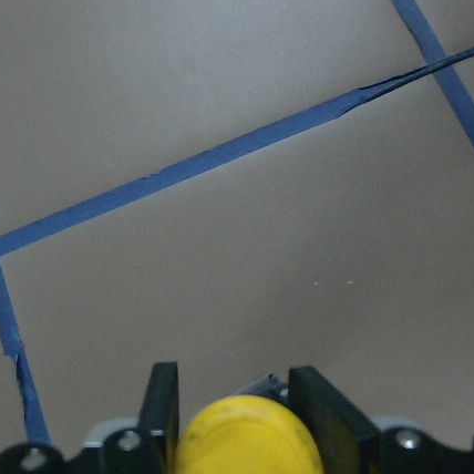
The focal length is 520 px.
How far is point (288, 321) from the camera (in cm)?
22.9
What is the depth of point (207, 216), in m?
0.244
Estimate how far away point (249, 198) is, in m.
0.243
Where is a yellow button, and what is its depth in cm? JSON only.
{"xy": [245, 434], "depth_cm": 12.7}
